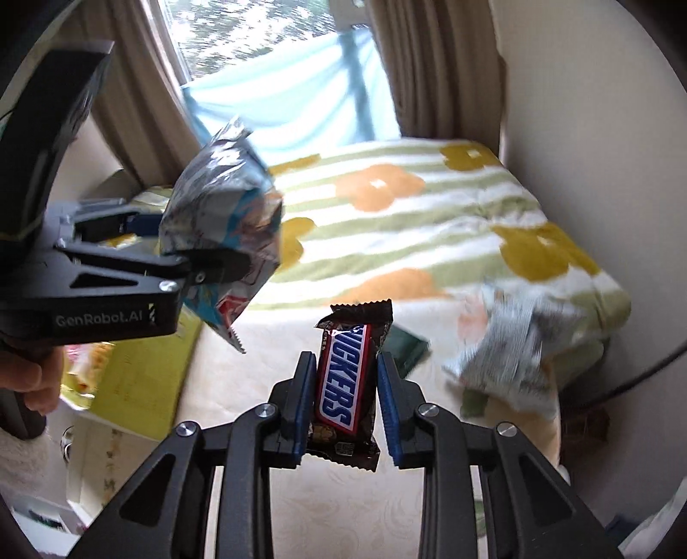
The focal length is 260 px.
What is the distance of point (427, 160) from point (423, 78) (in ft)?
1.436

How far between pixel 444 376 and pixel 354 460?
0.173 meters

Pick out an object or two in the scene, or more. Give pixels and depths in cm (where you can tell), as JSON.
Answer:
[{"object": "yellow-green box", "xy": [129, 387]}, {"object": "crumpled grey snack bag", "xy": [511, 361], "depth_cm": 18.6}, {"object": "dark green packet", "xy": [408, 344], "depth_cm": 26.9}]

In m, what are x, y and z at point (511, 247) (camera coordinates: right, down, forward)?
(0.363, -0.101, 0.486)

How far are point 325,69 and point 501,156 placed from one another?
3.182ft

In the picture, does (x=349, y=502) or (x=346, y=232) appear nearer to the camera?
(x=349, y=502)

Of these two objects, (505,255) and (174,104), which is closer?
(505,255)

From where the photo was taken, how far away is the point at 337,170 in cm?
93.0

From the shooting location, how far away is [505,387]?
19.4 cm

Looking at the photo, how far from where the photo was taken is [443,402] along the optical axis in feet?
0.743

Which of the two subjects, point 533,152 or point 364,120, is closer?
point 533,152

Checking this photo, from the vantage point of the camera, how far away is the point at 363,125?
1199 millimetres

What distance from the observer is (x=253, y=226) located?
0.388 feet

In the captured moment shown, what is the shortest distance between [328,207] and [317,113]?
762mm

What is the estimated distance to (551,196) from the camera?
682mm

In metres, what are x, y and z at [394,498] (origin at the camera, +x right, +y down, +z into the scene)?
(0.045, 0.182, 0.179)

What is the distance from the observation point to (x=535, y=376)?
0.568 ft

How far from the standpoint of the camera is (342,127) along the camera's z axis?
121.2cm
